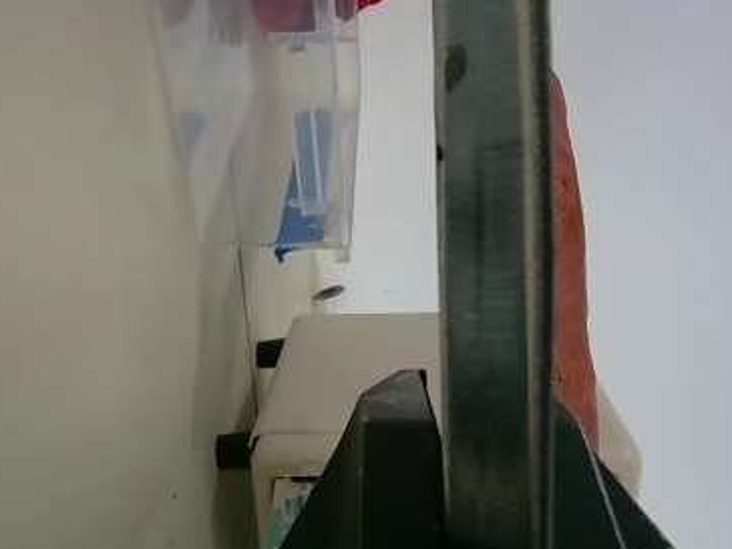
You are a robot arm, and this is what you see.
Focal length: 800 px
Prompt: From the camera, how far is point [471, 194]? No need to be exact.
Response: 6cm

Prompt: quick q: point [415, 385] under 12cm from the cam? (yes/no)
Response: yes

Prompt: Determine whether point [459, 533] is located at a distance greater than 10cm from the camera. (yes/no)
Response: no

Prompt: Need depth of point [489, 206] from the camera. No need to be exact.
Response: 6cm

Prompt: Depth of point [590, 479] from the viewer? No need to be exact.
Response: 7cm

